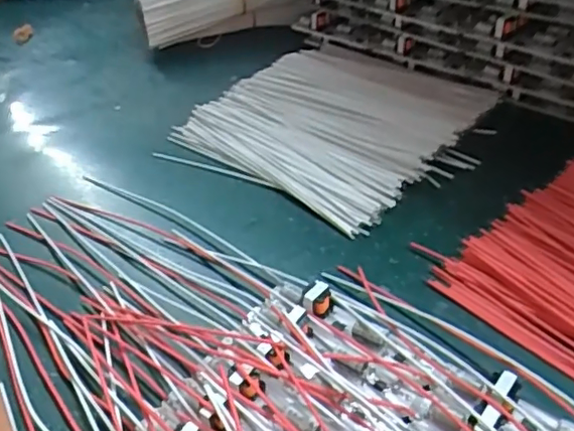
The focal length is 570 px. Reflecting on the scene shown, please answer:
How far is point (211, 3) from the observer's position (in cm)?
39.2

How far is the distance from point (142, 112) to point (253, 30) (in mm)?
116

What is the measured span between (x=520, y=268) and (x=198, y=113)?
20.2 centimetres

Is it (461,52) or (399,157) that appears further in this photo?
(461,52)

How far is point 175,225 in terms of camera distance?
0.924ft

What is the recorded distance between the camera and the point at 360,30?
0.380 metres

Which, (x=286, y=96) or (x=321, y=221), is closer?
(x=321, y=221)

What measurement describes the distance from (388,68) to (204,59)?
0.133 meters

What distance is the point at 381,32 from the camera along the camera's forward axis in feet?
1.199

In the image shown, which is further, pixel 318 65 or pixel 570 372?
pixel 318 65

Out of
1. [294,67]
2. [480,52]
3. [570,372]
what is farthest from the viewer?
[294,67]

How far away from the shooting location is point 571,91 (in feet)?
1.033

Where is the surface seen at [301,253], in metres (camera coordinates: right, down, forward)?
(0.007, 0.017, 0.264)

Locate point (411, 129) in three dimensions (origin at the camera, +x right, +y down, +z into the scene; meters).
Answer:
(0.067, -0.046, 0.309)

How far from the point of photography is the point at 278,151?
1.041 feet

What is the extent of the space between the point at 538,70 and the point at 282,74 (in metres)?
0.149

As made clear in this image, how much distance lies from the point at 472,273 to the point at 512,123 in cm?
13.2

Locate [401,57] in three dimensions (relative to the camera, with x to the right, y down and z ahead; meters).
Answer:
(0.073, -0.100, 0.366)

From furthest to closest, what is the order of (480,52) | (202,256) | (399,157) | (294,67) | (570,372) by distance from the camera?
1. (294,67)
2. (480,52)
3. (399,157)
4. (202,256)
5. (570,372)

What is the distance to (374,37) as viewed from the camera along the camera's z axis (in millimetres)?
372

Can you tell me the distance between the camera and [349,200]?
28.1 centimetres

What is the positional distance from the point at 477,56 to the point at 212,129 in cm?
16.2

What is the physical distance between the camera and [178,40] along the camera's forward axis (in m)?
0.417
